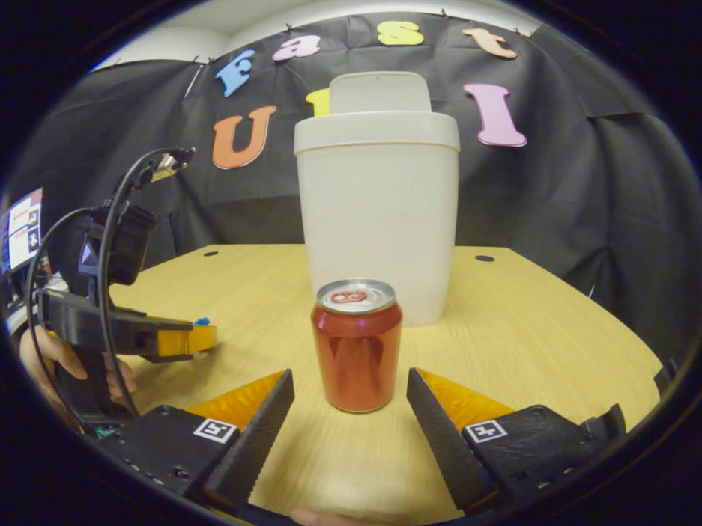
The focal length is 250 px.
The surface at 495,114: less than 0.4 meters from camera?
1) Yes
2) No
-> 2
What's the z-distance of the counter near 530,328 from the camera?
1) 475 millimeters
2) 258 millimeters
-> 2
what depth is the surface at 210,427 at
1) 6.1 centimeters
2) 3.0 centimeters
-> 1
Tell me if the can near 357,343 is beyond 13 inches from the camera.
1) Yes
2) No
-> 2
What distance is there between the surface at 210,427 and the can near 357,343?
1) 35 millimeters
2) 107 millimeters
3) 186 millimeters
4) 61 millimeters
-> 2
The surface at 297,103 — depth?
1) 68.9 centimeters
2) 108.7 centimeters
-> 1
